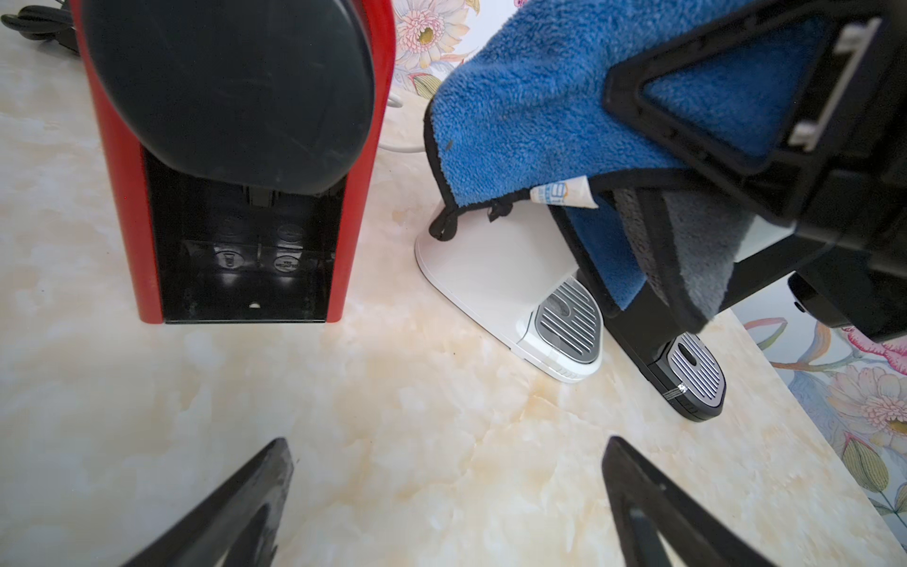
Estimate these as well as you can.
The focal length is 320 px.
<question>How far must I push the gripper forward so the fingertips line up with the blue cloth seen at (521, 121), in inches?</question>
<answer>Close to 3.8 inches.</answer>
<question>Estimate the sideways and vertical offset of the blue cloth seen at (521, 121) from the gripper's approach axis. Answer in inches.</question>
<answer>Go 1.3 inches to the right and 3.2 inches up.</answer>
